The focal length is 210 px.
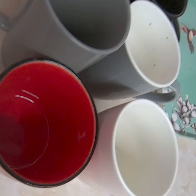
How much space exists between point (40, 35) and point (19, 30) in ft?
0.093

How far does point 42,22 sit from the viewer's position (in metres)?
0.138

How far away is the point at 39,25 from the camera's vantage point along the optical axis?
0.142 metres

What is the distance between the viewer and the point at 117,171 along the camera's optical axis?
15.4 cm

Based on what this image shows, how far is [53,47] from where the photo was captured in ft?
0.484

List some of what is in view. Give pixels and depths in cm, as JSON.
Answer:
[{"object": "red mug", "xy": [40, 125], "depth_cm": 22.5}]

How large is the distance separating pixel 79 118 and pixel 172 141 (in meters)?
0.090

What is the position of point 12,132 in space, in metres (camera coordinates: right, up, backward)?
(-0.091, -0.033, -0.210)

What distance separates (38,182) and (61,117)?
3.05 inches

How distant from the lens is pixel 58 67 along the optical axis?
0.162m

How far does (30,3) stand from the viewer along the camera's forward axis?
14.1 centimetres

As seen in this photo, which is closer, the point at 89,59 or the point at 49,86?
the point at 89,59

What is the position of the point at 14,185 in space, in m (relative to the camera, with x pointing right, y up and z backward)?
(-0.086, -0.084, -0.199)

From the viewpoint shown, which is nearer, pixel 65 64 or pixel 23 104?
pixel 65 64

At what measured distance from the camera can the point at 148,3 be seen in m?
0.225

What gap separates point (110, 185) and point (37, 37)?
11.8 centimetres

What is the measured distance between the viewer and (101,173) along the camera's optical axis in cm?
16.5
